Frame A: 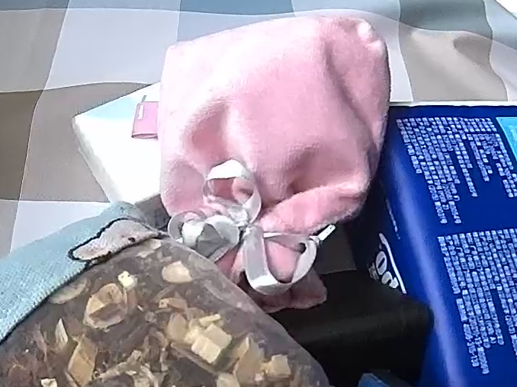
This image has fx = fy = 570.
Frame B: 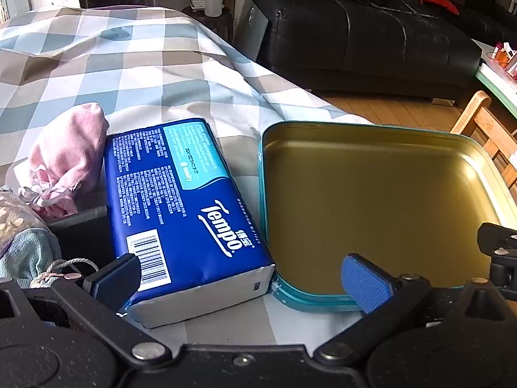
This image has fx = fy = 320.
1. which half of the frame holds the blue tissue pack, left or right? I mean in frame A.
right
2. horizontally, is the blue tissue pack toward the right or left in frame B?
left
